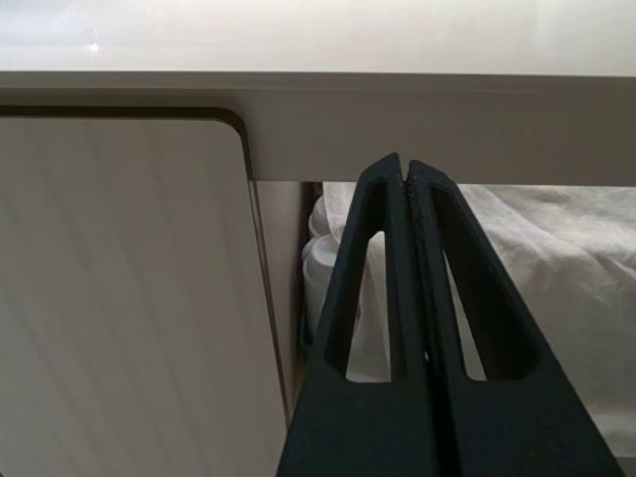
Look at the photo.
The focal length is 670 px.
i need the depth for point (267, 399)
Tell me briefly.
Looking through the camera, point (267, 399) is about 744 mm away.
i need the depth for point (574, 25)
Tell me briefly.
Looking through the camera, point (574, 25) is about 478 mm away.
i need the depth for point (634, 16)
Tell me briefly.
Looking through the camera, point (634, 16) is about 485 mm away.
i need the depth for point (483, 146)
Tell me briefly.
Looking through the camera, point (483, 146) is about 480 mm away.
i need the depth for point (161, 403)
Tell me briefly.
Looking through the camera, point (161, 403) is about 767 mm away.
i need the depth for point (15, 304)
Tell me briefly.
Looking through the camera, point (15, 304) is about 649 mm away.
